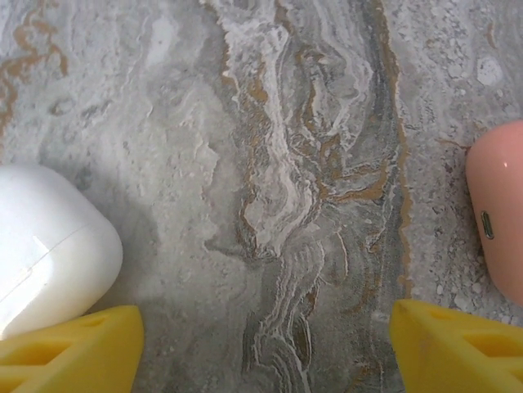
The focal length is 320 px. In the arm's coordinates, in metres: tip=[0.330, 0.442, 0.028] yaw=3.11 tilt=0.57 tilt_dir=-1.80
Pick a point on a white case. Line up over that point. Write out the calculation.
White case: pixel (49, 246)
Spot straight below the gripper: (263, 312)
Offset right in the picture ≈ -0.054 m
Offset up in the picture ≈ 0.022 m
Picture right, in the arm's axes = (cos(yaw), sin(yaw)) = (cos(3.11), sin(3.11)) = (-1.000, 0.032)
Picture up, in the arm's axes = (-sin(yaw), cos(yaw)) = (-0.032, -1.000)
Move = offset right × picture right + offset up × picture up = -0.054 × (-1.000, 0.032) + 0.022 × (-0.032, -1.000) = (0.053, -0.024) m
New position = tip + move = (0.330, 0.442) + (0.053, -0.024) = (0.383, 0.418) m
Distance to move = √(0.053² + (-0.024)²) = 0.058 m
Lined up already (within 0.02 m)? 0.058 ≥ 0.02, so no
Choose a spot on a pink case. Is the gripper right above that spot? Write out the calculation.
Pink case: pixel (500, 213)
Spot straight below the gripper: (263, 312)
Offset right in the picture ≈ 0.070 m
Offset up in the picture ≈ 0.028 m
Picture right, in the arm's axes = (cos(yaw), sin(yaw)) = (cos(3.11), sin(3.11)) = (-1.000, 0.032)
Picture up, in the arm's axes = (-sin(yaw), cos(yaw)) = (-0.032, -1.000)
Move = offset right × picture right + offset up × picture up = 0.070 × (-1.000, 0.032) + 0.028 × (-0.032, -1.000) = (-0.071, -0.026) m
New position = tip + move = (0.330, 0.442) + (-0.071, -0.026) = (0.259, 0.416) m
Distance to move = √((-0.071)² + (-0.026)²) = 0.076 m
Lined up (within 0.02 m)? 0.076 ≥ 0.02, so no
